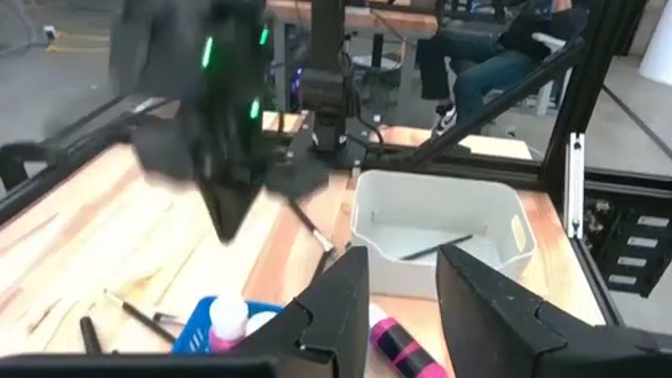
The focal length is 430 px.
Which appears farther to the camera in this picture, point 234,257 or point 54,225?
point 54,225

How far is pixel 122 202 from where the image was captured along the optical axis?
613 millimetres

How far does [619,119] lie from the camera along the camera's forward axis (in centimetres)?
314.1

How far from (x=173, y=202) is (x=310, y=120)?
29.6 cm

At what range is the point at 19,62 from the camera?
11.926ft

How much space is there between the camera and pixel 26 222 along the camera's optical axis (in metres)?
0.57

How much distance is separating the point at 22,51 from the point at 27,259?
4.26 meters

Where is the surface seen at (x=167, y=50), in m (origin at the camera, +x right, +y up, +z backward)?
(-0.104, 0.086, -0.276)

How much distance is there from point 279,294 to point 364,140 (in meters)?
0.34

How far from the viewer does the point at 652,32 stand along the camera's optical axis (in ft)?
13.28

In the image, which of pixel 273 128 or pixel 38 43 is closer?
pixel 273 128

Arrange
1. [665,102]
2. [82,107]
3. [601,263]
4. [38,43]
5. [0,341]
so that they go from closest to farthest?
[0,341], [601,263], [82,107], [665,102], [38,43]

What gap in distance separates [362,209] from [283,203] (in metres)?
0.14

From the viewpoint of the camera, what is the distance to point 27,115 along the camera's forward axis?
111.16 inches

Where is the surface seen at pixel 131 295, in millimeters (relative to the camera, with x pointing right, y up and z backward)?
(-215, -113, -473)

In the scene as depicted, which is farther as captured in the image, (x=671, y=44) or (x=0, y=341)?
(x=671, y=44)

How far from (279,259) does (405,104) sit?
2144 millimetres

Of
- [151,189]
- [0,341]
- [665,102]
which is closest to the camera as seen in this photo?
[0,341]

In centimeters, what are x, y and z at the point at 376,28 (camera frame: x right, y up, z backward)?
(17.4, 68.5, -183.8)

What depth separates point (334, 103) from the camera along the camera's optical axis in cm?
64.4

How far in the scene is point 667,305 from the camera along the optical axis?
1.64 m

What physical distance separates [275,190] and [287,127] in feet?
1.62

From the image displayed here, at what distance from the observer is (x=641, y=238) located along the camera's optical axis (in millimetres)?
677
